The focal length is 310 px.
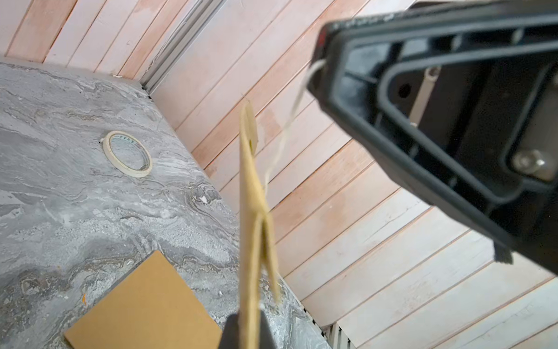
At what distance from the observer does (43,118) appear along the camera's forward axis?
41.1 cm

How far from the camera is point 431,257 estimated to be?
71.2 cm

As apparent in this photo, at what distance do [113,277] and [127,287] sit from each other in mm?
20

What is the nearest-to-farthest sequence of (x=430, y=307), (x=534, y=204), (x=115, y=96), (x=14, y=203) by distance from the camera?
(x=534, y=204) < (x=14, y=203) < (x=115, y=96) < (x=430, y=307)

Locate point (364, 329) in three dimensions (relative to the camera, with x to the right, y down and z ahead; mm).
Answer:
(188, 326, 768)

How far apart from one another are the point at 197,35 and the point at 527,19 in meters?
0.757

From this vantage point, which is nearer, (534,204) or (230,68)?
(534,204)

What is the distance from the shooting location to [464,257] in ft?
2.293

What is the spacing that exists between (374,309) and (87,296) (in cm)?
61.8

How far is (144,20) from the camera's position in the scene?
2.003ft

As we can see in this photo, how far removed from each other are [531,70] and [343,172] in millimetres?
640

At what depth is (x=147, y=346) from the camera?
1.135ft

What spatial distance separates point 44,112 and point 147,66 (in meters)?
0.350

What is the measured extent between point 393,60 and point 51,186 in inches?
16.85

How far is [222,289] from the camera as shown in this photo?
1.684ft

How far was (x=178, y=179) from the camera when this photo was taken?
0.593 m

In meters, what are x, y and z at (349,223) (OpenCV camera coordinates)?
(0.153, 0.099, 0.737)

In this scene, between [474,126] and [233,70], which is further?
[233,70]

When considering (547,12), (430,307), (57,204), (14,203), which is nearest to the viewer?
(547,12)

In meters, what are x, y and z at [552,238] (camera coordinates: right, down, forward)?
(0.072, 0.015, 0.094)

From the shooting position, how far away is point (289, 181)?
2.462ft

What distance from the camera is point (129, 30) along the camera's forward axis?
0.600m

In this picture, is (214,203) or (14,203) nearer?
(14,203)
